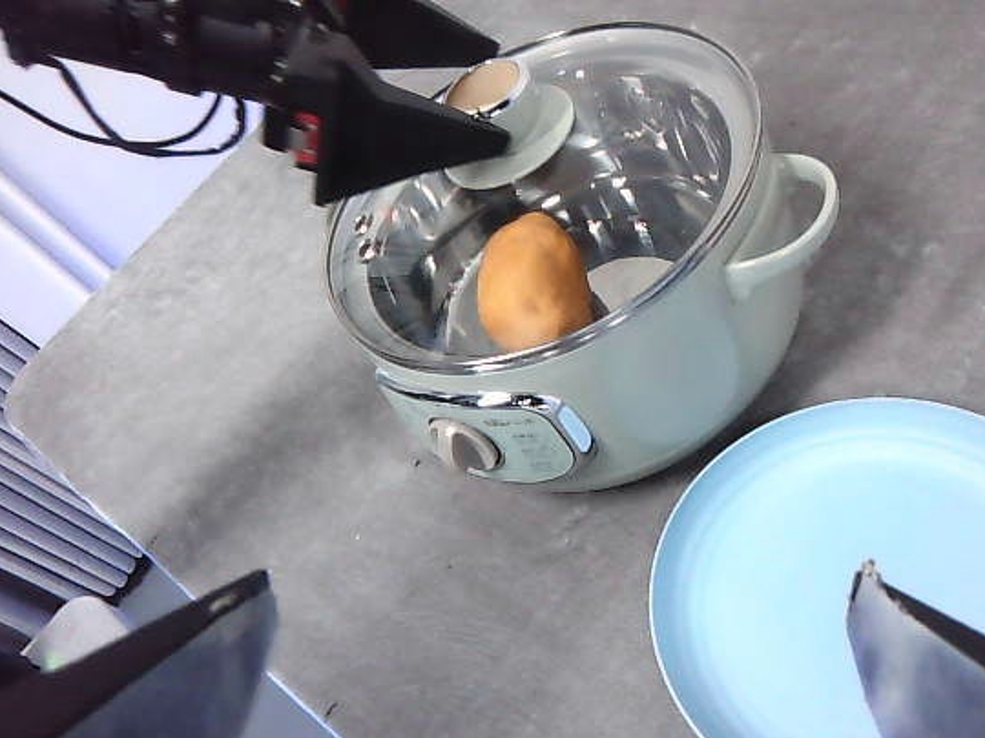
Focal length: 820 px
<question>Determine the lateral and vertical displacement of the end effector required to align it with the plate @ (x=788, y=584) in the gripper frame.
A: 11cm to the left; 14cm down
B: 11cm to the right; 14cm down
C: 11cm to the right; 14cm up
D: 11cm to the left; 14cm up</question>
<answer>B</answer>
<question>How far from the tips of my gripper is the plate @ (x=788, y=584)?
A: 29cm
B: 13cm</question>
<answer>A</answer>
